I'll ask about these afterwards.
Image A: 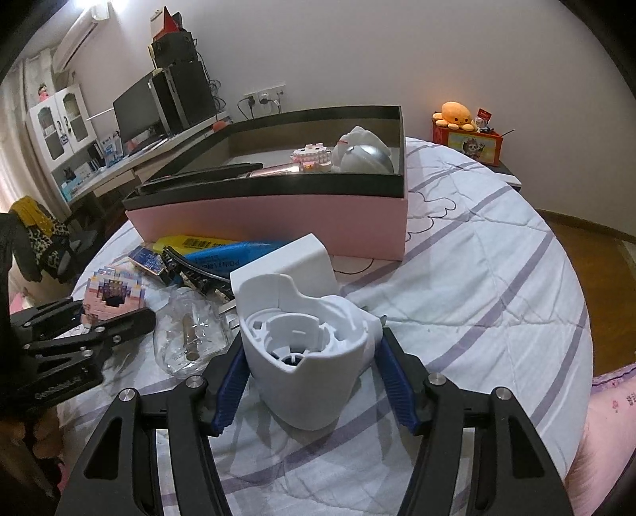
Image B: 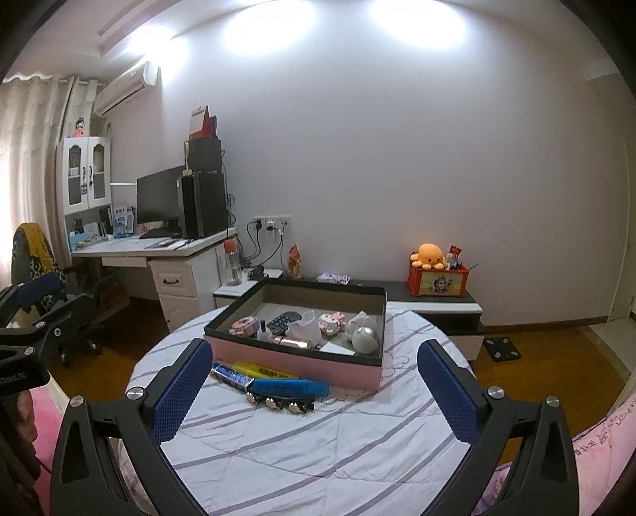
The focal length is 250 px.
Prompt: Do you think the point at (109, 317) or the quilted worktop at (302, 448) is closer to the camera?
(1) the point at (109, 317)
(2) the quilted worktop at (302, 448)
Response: 2

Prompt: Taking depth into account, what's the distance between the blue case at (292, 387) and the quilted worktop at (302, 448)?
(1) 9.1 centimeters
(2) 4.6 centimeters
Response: 1

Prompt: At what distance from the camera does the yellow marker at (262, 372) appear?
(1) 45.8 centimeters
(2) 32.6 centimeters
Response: 2

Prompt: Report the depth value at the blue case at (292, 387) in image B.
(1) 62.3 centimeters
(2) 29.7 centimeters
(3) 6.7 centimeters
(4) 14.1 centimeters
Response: 2

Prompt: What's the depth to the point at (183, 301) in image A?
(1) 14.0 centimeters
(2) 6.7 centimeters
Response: 1

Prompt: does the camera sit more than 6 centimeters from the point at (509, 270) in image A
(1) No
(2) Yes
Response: 2

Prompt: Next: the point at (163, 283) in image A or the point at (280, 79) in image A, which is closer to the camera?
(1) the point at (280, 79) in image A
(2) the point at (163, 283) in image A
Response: 2

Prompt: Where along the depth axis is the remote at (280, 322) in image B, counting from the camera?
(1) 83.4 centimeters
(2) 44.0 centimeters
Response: 2

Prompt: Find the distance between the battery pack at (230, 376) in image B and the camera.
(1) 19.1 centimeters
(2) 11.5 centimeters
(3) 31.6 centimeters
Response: 3

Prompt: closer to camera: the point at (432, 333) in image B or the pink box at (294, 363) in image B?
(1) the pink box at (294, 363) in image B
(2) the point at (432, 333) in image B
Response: 1

